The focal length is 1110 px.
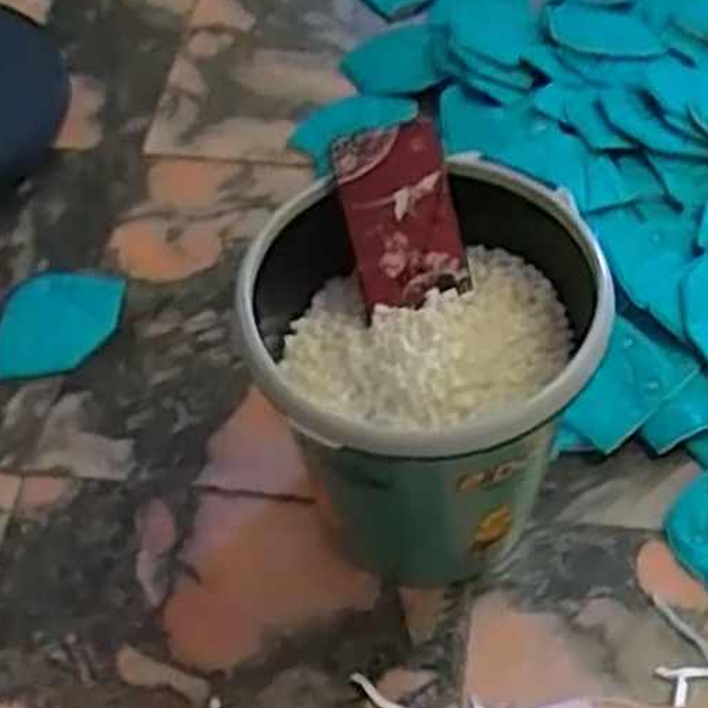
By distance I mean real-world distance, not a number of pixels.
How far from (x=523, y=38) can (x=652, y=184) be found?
270mm

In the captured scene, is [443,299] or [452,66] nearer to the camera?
[443,299]

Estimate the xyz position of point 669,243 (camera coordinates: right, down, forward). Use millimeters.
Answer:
(292, -101, 1026)

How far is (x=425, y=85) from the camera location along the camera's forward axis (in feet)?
4.08

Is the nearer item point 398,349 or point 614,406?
point 398,349

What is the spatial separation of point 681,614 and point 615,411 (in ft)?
0.61

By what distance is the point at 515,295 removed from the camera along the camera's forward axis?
813 millimetres

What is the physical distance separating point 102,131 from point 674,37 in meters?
0.64

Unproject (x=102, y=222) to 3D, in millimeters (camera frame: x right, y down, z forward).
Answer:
(-251, -130, 1149)

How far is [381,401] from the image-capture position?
774 mm

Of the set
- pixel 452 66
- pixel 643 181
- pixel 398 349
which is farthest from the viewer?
pixel 452 66

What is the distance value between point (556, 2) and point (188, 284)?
54.0 cm

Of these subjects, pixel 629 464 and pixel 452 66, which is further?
pixel 452 66

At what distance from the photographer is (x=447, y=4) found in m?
1.33

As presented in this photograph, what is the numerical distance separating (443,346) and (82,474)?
1.283 ft

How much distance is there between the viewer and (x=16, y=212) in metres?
1.18

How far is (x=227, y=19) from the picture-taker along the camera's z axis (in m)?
1.36

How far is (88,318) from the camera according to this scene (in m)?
1.08

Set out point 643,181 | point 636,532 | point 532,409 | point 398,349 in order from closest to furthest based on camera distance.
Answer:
point 532,409
point 398,349
point 636,532
point 643,181

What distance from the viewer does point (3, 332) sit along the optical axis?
3.586 feet

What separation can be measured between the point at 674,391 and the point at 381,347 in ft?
1.04

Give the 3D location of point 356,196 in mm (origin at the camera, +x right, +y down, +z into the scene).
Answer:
(3, -110, 803)

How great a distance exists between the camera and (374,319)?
803mm
